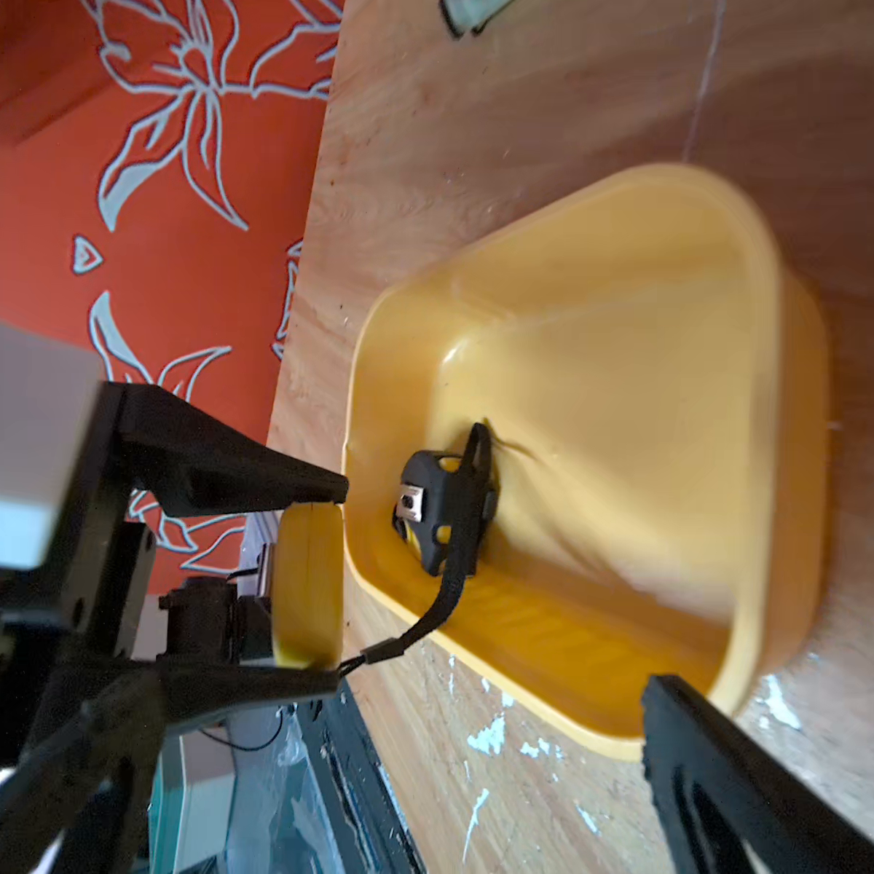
Must the jaws be moved left so they line up with the black tape measure at column 443, row 515?
A: No
B: Yes
A: No
How far into the scene is the round yellow tape measure at column 307, row 583, counting from the camera?
A: 0.279 meters
B: 0.093 meters
C: 0.483 meters
D: 0.161 meters
D: 0.161 meters
what in-plane offset gets the end effector aligned with the storage box at column 634, row 341 in the wrist cam view
A: left by 0.097 meters, down by 0.023 meters
B: right by 0.097 meters, up by 0.023 meters
C: right by 0.097 meters, down by 0.023 meters
D: left by 0.097 meters, up by 0.023 meters
B: right by 0.097 meters, up by 0.023 meters
Do you need to move left to be aligned with the round yellow tape measure at column 307, row 583?
A: No
B: Yes
B: Yes
